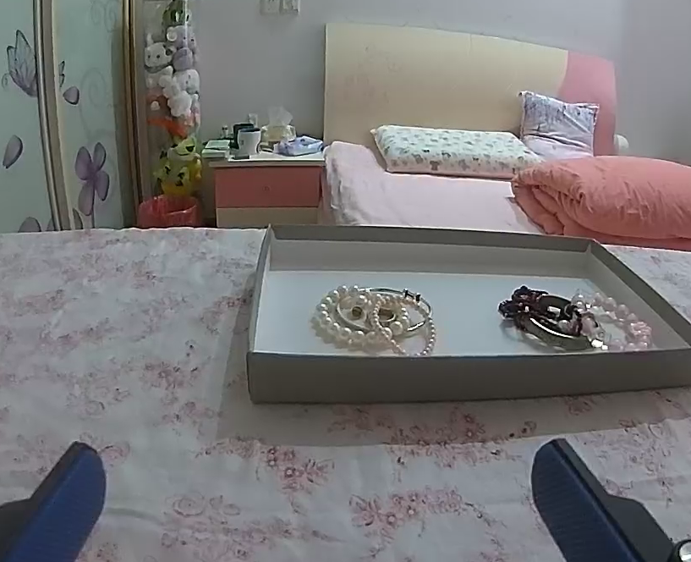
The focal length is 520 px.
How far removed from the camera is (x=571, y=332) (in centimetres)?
36.8

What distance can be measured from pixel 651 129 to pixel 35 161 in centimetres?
293.4

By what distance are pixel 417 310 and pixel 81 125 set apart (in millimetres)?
1697

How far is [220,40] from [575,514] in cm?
241.2

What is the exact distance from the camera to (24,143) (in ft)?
4.12

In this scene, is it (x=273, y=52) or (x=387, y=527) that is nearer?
(x=387, y=527)

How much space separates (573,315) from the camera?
0.38 metres

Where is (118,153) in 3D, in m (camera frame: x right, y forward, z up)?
(-0.973, 2.052, 0.561)

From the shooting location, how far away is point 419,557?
0.668 ft

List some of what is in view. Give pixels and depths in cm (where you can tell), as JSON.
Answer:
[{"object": "pink quilt", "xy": [636, 201], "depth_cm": 127.0}, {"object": "pink nightstand", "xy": [268, 189], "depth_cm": 209.3}, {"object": "silver bangle", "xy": [378, 320]}, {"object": "shallow grey tray", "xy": [475, 377], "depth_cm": 29.5}, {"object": "pink floral cloth", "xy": [238, 557], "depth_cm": 19.8}]

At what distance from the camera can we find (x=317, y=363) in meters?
0.28

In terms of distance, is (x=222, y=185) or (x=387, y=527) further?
(x=222, y=185)

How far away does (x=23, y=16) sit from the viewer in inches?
44.68

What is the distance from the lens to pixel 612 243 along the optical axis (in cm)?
130.8

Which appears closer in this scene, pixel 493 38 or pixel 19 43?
pixel 19 43

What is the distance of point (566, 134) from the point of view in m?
2.24

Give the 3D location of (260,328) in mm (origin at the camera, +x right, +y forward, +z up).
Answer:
(-60, 363, -34)

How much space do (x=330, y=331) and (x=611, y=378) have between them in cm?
19.6
